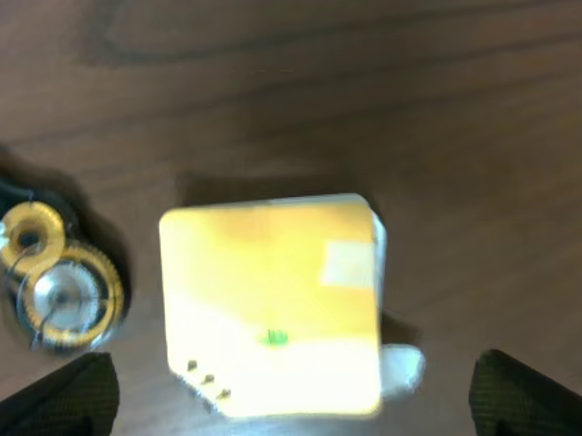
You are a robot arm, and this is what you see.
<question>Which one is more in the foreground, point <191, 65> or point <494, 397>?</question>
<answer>point <494, 397></answer>
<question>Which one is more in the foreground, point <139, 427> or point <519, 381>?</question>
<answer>point <519, 381></answer>
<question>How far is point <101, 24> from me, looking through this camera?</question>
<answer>18.8 cm</answer>
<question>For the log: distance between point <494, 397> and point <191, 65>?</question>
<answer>16.4 cm</answer>
